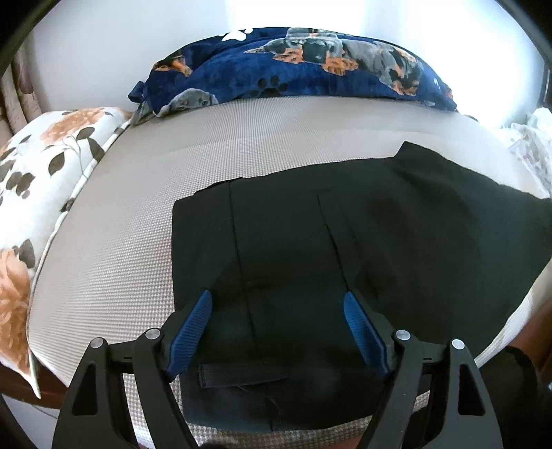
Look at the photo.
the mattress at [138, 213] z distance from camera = 202 millimeters
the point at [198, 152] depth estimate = 262 millimeters
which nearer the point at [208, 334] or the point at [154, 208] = the point at [208, 334]
